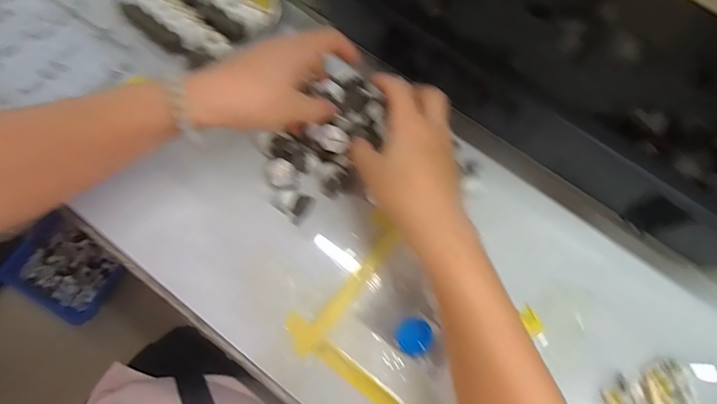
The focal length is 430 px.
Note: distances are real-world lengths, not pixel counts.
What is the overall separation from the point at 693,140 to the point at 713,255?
11.0 cm

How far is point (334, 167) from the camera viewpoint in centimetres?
38.7

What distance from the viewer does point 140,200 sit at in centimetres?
37.0

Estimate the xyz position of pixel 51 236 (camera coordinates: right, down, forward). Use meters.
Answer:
(-0.775, 0.086, 1.095)

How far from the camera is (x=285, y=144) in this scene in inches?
15.29

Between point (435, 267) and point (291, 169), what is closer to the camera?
point (435, 267)

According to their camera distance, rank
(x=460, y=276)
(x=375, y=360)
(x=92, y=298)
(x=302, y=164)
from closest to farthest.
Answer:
(x=460, y=276) < (x=375, y=360) < (x=302, y=164) < (x=92, y=298)

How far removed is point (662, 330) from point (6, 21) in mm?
674

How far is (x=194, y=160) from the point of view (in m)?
0.381

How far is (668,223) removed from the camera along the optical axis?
33.5 centimetres

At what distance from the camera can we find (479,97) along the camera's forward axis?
0.409m

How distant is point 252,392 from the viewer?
45.5cm

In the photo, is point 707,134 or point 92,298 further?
point 92,298

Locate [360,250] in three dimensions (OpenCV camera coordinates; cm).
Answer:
(0.1, 4.2, 37.9)

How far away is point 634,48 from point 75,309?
4.013 feet

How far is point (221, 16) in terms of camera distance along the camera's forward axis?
42.0cm

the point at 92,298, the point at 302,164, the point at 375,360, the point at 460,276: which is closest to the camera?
the point at 460,276

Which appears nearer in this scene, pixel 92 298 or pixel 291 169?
pixel 291 169

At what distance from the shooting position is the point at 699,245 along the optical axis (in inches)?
13.36

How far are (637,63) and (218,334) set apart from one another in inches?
17.93

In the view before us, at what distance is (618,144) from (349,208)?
0.783 ft

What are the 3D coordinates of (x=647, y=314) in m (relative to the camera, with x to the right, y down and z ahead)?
(0.260, 0.101, 0.390)

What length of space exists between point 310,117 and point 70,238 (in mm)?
1062
